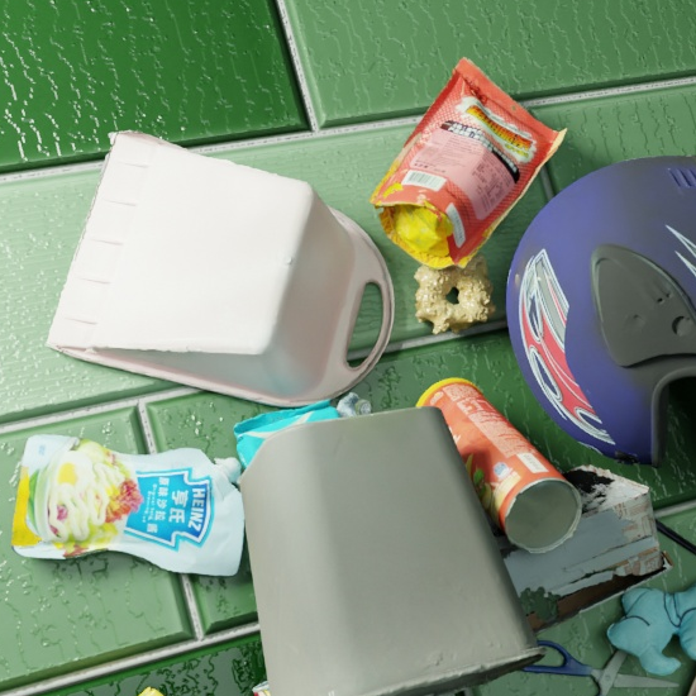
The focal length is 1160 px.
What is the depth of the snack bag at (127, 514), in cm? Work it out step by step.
Edges: (15, 495), (243, 517)
Actual size across the line of sight ≈ 19.9 cm
Size in pixels = √((243 - 15)² + (517 - 495)²) = 229 px
Distance = focal length · actual size / size in pixels = 1160 · 19.9 / 229 = 100.8 cm
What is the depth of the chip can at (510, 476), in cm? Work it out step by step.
Edges: (426, 390), (567, 540)
Actual size across the line of sight ≈ 18.0 cm
Size in pixels = √((567 - 426)² + (540 - 390)²) = 206 px
Distance = focal length · actual size / size in pixels = 1160 · 18.0 / 206 = 101.4 cm
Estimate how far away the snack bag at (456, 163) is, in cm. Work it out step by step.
Edges: (512, 97), (400, 247)
Actual size across the line of sight ≈ 17.9 cm
Size in pixels = √((512 - 400)² + (247 - 97)²) = 187 px
Distance = focal length · actual size / size in pixels = 1160 · 17.9 / 187 = 111.0 cm
